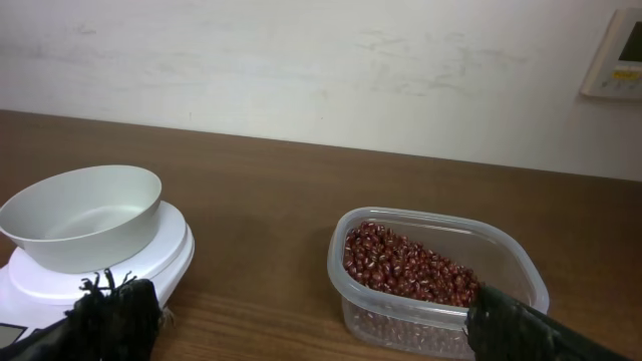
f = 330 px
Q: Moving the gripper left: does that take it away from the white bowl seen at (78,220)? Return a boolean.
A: false
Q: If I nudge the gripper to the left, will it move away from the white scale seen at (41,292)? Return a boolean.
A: false
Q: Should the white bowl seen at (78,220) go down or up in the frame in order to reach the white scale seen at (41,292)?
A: down
